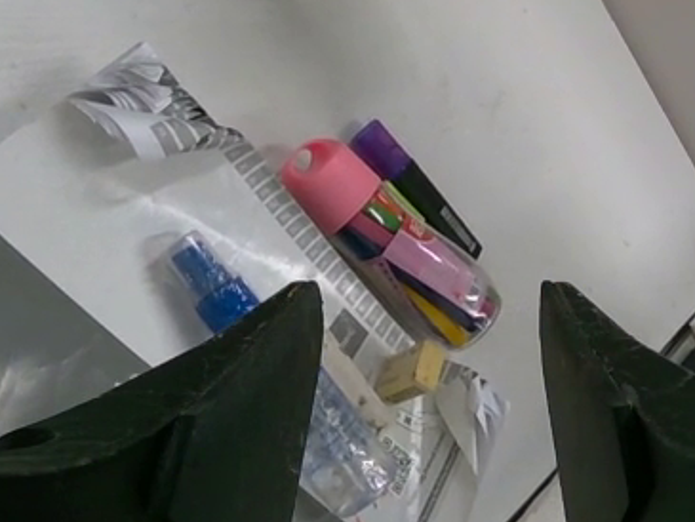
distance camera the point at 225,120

Roughly 391 mm from the viewpoint.

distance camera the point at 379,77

Roughly 482 mm from the viewpoint.

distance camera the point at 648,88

Roughly 755 mm from the viewpoint.

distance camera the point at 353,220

Roughly 377 mm from the viewpoint.

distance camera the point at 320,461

Roughly 314 mm from the viewpoint.

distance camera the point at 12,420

Roughly 274 mm from the viewpoint.

